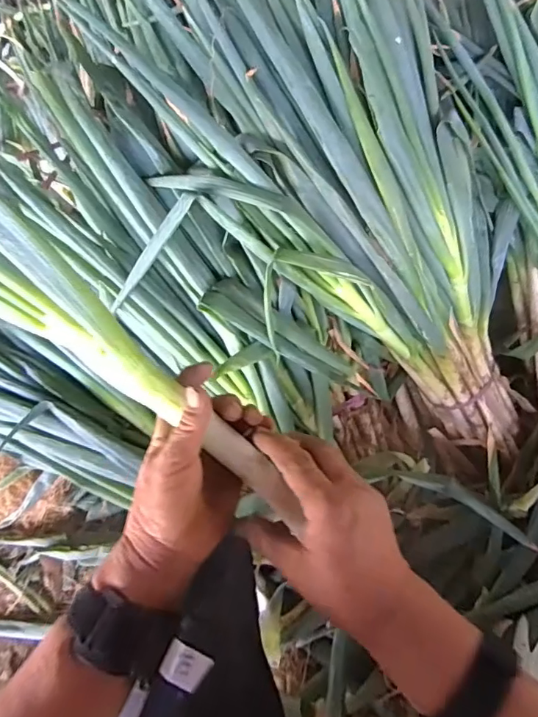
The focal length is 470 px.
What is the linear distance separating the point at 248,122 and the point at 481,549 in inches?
27.36

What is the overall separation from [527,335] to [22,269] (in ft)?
2.817

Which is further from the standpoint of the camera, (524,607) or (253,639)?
(524,607)

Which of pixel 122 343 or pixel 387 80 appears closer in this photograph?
pixel 122 343

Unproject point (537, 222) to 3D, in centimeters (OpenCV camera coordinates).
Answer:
(46.1, -23.5, 74.2)

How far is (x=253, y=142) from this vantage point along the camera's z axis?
1.888 ft

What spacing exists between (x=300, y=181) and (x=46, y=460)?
663 millimetres

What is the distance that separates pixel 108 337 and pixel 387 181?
0.403 m

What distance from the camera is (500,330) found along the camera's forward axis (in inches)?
38.45

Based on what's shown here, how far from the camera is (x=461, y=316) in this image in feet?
2.366

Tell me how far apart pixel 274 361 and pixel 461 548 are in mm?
405

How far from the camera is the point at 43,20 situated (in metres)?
0.812

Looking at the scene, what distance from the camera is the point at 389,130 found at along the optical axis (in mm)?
546

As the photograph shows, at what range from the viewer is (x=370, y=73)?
1.669 ft

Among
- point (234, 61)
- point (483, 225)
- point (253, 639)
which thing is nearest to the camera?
point (253, 639)

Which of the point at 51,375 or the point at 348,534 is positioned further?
the point at 51,375

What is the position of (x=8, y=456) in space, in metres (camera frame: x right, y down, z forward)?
(-0.456, 0.160, 0.945)

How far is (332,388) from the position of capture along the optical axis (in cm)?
77.6

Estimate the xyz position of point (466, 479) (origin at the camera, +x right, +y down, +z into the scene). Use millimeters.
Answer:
(360, 211, 865)

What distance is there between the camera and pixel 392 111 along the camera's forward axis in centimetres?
54.3

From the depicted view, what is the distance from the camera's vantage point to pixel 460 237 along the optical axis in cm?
64.6

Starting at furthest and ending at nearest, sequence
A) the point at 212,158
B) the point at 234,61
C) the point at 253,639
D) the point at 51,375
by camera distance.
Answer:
the point at 51,375, the point at 212,158, the point at 234,61, the point at 253,639

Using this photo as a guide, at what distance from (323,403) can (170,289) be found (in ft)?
0.946
